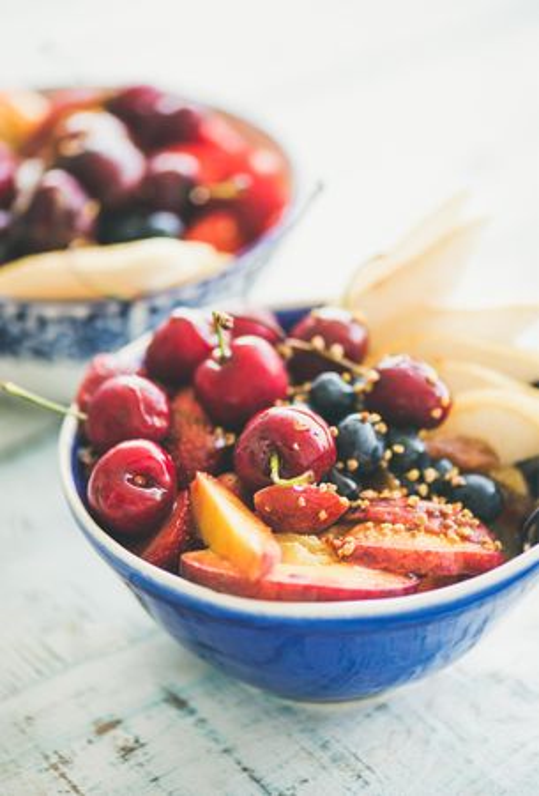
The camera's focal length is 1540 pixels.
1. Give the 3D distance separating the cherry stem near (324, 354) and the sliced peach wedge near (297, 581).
About 7.9 cm apart.
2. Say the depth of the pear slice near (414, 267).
I'd say 43.8 cm.
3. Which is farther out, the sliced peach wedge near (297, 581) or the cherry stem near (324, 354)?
The cherry stem, by depth.
